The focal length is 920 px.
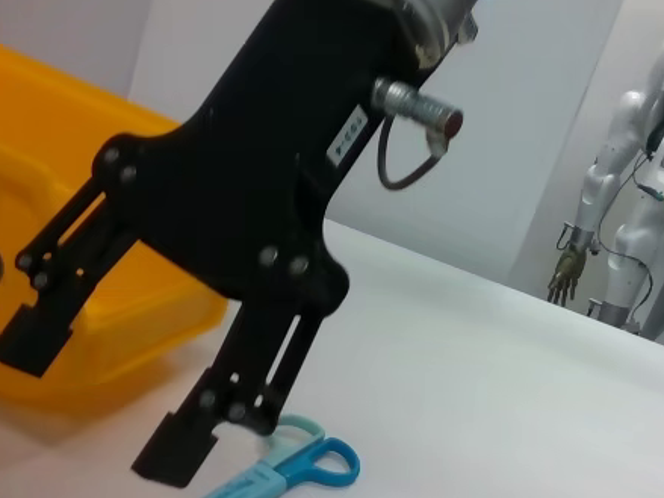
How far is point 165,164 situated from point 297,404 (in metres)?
0.26

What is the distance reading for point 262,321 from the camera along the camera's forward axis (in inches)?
10.99

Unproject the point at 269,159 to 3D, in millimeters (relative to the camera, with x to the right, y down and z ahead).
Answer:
(-18, -27, 276)

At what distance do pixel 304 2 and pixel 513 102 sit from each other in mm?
573

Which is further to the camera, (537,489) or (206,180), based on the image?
(537,489)

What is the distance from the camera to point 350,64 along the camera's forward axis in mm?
278

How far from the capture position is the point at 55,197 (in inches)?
15.29

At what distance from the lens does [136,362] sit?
45.1 centimetres

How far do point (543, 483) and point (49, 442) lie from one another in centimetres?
26.8

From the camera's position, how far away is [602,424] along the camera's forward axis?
61.7cm

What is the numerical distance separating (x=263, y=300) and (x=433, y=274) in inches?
20.98

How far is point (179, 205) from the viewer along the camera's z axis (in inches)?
11.04

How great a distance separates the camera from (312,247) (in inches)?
10.94

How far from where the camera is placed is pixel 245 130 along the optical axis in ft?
0.91

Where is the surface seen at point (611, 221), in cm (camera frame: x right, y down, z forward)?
(71.1, -7.0, 231.6)

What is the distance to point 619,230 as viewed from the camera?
73.73 inches

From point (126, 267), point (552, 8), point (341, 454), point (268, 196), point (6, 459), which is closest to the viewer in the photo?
point (268, 196)

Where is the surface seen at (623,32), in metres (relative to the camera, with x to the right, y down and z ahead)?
(0.783, -0.581, 2.459)

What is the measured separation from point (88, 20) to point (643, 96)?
169.0cm

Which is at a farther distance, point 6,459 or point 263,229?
point 6,459

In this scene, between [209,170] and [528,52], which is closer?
[209,170]

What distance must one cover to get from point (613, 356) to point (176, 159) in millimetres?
554

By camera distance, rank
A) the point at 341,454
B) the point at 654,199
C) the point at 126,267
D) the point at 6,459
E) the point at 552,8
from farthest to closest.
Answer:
the point at 654,199, the point at 552,8, the point at 126,267, the point at 341,454, the point at 6,459
